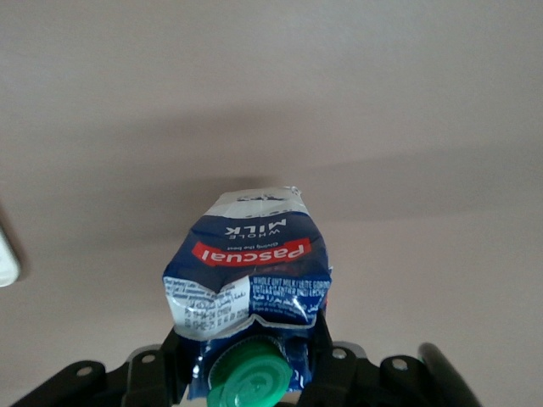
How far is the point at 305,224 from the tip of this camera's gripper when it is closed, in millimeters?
69

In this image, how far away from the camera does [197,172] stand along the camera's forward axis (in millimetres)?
416

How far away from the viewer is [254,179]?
417 mm

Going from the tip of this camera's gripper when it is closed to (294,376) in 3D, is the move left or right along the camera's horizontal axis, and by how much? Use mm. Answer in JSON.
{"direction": "right", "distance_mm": 20}

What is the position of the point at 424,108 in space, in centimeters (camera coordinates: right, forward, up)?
(17.5, 37.9, 11.2)

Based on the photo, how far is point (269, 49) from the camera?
360mm

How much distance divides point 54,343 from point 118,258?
21.6 centimetres

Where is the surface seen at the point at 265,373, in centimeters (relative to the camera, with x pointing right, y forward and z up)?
(-0.3, 12.9, -6.7)

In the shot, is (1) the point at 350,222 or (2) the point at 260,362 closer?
(2) the point at 260,362

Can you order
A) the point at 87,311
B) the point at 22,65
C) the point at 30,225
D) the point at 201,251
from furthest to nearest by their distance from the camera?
1. the point at 87,311
2. the point at 30,225
3. the point at 22,65
4. the point at 201,251

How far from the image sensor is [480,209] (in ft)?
1.396

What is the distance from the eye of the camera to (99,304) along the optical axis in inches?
19.75

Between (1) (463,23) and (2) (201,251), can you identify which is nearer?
(2) (201,251)

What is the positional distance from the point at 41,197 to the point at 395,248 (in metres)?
0.483

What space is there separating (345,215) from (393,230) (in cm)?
6.8

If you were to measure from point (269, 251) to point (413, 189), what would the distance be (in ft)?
1.025

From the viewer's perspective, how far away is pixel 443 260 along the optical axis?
1.496ft

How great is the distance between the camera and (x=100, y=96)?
0.383 meters

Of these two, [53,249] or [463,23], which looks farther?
[53,249]

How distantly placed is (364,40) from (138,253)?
1.302 ft

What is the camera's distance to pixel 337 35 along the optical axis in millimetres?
353

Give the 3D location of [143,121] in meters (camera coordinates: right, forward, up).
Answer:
(-0.156, 0.394, 0.100)

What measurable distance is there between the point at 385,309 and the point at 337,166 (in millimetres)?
237

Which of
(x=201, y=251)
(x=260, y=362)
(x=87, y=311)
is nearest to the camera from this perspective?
(x=260, y=362)

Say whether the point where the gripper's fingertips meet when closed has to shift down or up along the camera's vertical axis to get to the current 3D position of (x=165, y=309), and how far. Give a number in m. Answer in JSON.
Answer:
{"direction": "down", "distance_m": 0.100}

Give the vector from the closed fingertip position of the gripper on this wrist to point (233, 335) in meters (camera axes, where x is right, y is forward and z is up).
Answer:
(-0.006, -0.029, 0.006)

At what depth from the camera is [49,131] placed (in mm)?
401
